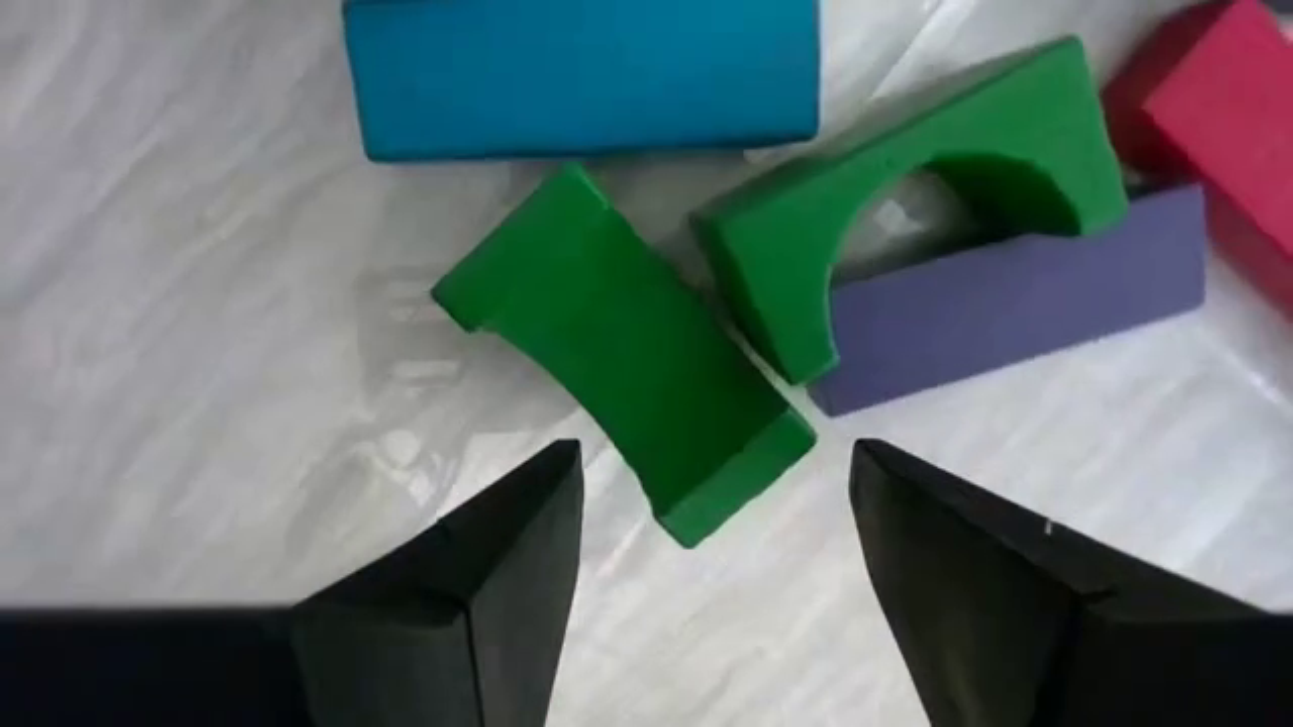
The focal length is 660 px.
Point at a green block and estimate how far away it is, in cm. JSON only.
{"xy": [562, 283], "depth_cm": 11.0}
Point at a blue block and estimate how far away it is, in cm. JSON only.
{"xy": [491, 77], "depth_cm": 10.7}
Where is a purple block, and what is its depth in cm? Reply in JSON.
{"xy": [1017, 299], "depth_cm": 12.5}
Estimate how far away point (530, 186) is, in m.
0.13
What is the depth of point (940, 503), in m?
0.08
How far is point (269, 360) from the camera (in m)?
0.13
